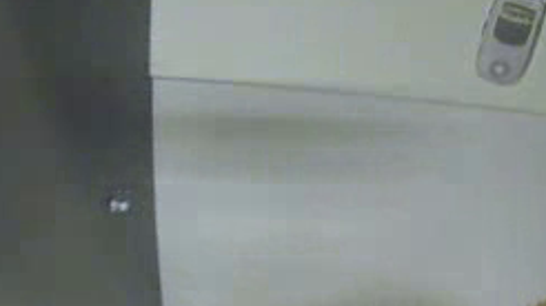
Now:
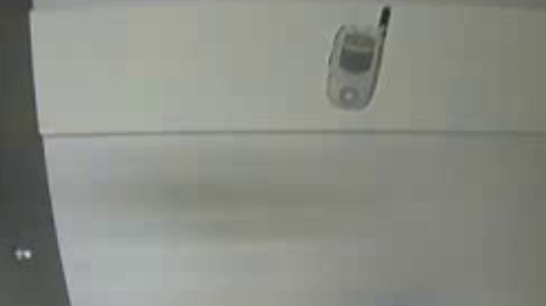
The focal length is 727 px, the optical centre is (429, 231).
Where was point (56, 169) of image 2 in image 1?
[164, 115]
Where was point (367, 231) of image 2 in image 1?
[495, 220]
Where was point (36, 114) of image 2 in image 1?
[148, 57]
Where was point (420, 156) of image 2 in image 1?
out of view
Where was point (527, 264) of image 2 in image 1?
out of view
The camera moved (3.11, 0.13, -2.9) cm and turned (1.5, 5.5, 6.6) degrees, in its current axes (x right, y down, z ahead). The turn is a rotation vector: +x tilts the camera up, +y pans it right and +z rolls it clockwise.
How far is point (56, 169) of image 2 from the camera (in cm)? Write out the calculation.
Same point in image 1: (164, 115)
Lens distortion: too large to triangulate
Depth ≈ 34.4 cm
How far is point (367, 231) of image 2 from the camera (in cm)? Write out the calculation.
Same point in image 1: (495, 220)
Lens distortion: small
With the camera's turn undone = (495, 220) rotated by (-1.5, -5.5, -6.6) degrees = (425, 236)
Parallax in x = 425 - 367 = 58 px
Pixels from centre = 425 - 429 = -4 px
Depth = (focal length * move right - pixels from centre * move ahead) / parallax = (727 * 3.11 - (-4) * (-2.9)) / 58 = (2260.97 - 11.6) / 58 = 2249.37 / 58 = 38.8 cm
